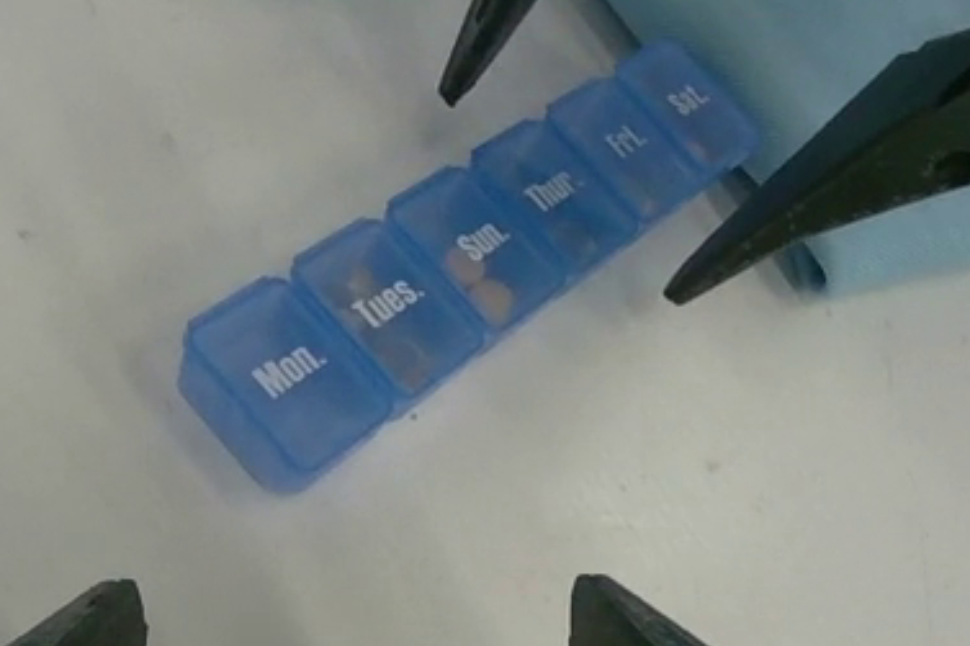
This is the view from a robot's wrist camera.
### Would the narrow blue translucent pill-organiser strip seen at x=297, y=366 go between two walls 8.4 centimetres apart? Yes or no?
Yes.

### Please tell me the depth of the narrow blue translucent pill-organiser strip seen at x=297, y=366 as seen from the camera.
About 19.9 centimetres from the camera.

